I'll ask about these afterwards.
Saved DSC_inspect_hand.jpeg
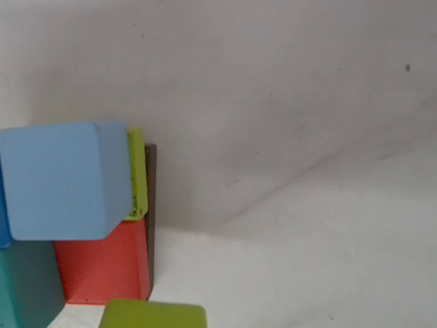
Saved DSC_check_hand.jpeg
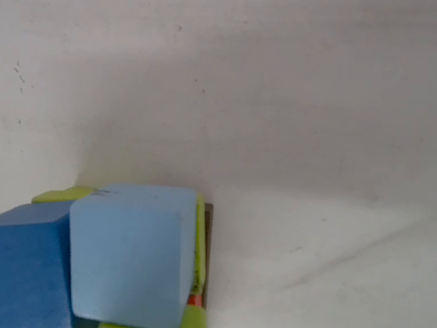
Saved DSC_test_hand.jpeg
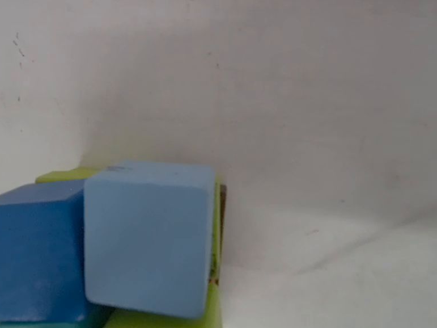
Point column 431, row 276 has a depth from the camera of 14.6 centimeters.
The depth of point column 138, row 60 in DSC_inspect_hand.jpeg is 15.1 centimeters.
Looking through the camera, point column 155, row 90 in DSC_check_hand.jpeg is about 14.7 centimeters away.
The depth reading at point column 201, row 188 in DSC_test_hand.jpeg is 8.5 centimeters.
